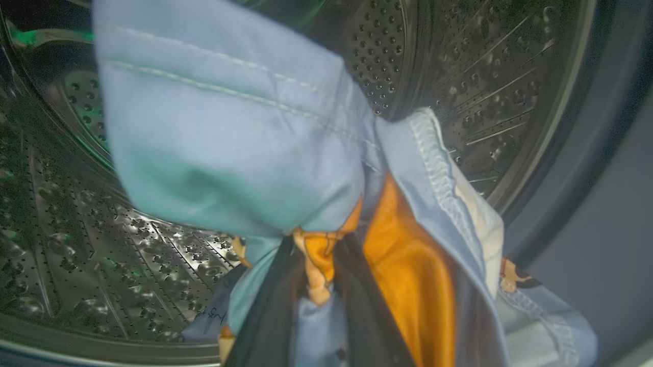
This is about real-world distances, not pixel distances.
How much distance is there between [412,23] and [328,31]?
0.408ft

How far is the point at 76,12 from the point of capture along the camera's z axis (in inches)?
9.24

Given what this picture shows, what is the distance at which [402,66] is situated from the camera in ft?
1.239

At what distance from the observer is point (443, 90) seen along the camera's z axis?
0.340m

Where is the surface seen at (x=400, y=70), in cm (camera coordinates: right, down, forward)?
(11.6, -16.5, 38.1)

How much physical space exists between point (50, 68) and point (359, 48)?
1.230 feet

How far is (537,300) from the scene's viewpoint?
99 millimetres

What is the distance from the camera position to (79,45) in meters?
0.259

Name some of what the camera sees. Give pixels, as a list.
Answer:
- clothes (229, 153)
- perforated steel drum (77, 239)

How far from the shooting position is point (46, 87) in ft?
0.878

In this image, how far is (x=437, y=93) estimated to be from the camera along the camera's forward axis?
0.350 m

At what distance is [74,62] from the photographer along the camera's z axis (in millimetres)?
271

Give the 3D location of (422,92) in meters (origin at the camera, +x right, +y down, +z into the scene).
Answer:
(0.149, -0.129, 0.378)
